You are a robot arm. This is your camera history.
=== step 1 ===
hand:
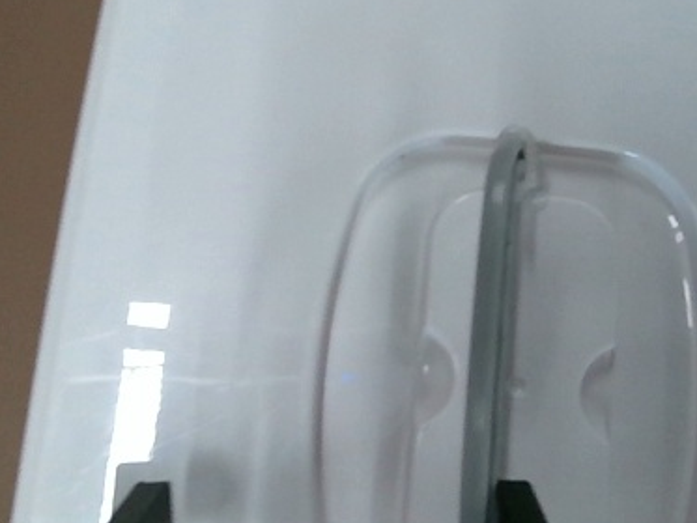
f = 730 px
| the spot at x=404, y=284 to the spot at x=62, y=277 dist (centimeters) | 9.5 |
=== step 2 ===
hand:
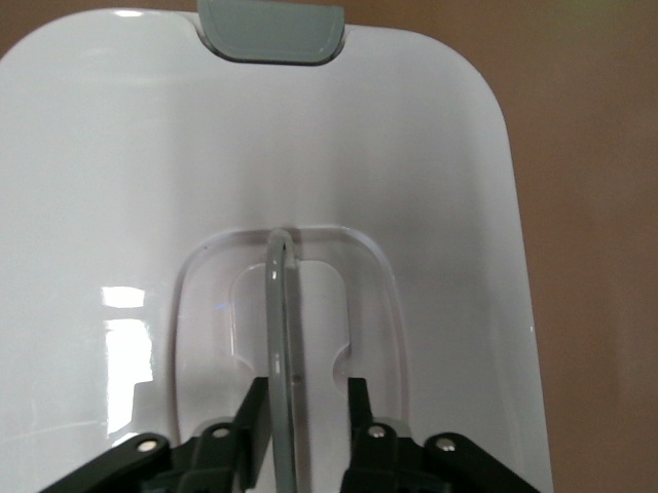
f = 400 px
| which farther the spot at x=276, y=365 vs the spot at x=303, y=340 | spot at x=303, y=340 |
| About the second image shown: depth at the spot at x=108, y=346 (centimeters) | 17.8 |
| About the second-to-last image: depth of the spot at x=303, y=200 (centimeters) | 21.1 |
